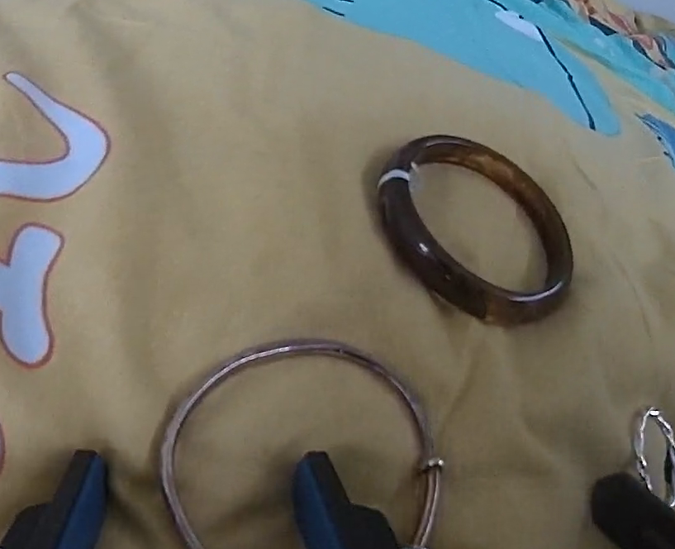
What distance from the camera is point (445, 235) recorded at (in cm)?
16.1

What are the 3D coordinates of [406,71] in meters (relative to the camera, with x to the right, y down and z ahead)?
(0.037, -0.095, 0.227)

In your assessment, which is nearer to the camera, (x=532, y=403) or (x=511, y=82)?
(x=532, y=403)

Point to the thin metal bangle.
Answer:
[297,466]

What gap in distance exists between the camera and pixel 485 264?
0.519ft

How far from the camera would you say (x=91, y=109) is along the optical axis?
14.8 cm

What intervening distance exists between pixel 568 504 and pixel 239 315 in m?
0.10

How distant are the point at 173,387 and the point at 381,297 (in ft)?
0.20

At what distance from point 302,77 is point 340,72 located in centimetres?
2.0

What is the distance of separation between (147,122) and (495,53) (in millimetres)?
243

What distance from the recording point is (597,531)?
4.51 inches

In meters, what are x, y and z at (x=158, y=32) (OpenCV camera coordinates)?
(-0.071, -0.108, 0.195)

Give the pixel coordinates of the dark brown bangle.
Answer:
(475, 226)

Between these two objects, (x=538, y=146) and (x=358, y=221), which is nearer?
(x=358, y=221)

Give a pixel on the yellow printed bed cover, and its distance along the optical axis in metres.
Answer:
(211, 123), 0.164 metres

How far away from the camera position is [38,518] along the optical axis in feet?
0.23

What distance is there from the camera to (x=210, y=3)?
0.745 feet

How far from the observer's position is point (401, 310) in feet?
0.46

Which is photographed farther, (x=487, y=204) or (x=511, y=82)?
(x=511, y=82)

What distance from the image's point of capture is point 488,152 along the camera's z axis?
19.0 centimetres
